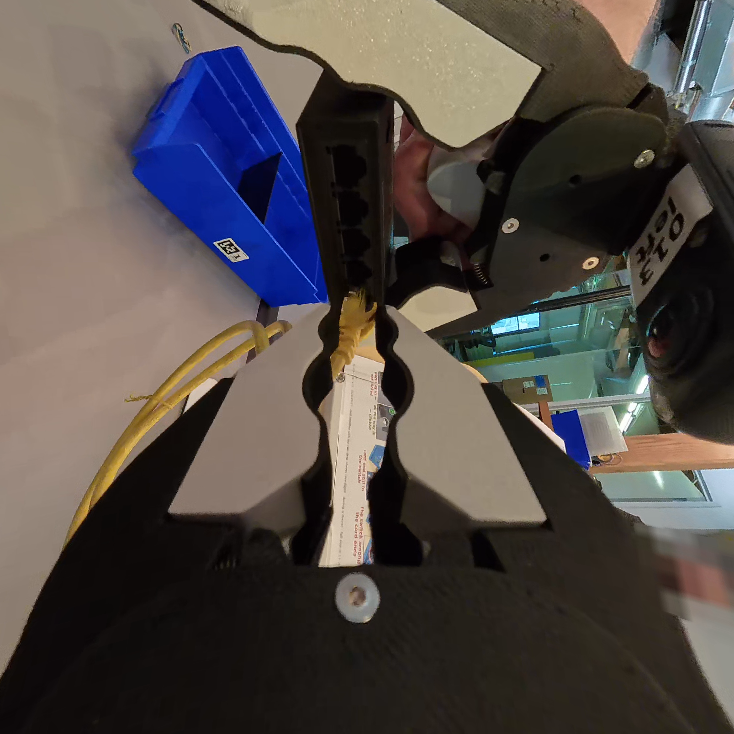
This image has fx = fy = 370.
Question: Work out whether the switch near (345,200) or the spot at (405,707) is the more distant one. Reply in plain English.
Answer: The switch near (345,200) lies farther out.

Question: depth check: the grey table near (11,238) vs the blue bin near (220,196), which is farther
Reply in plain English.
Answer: The blue bin lies farther out.

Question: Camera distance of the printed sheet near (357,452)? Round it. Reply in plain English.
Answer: Looks like 38 cm.

